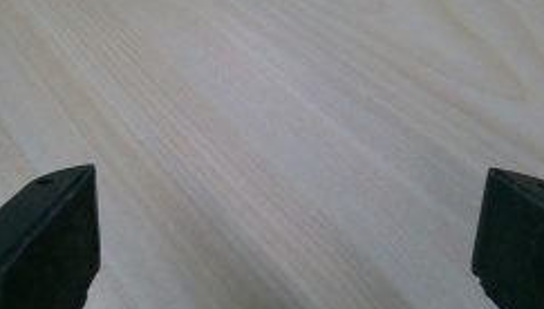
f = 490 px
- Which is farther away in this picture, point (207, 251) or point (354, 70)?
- Point (354, 70).
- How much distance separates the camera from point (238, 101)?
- 16.5 centimetres.
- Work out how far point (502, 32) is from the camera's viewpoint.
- 17.1 centimetres.
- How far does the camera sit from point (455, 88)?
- 16.2 centimetres.
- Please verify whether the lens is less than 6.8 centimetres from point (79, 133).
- No.
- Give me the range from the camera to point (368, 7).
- 18.0 centimetres.
